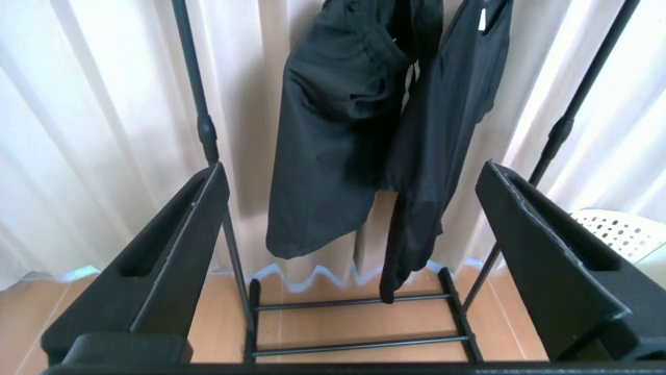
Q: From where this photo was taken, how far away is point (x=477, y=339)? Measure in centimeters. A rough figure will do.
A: I'd say 122 cm.
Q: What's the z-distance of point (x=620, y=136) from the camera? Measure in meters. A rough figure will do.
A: Approximately 0.90 m.
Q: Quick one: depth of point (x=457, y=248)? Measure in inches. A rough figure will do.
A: It's roughly 51 in from the lens.
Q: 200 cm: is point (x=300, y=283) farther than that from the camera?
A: No
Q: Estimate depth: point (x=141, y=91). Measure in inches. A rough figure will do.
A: Point (x=141, y=91) sits about 34 in away.
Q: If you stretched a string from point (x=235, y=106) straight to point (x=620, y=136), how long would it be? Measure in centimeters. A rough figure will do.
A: Around 103 cm.
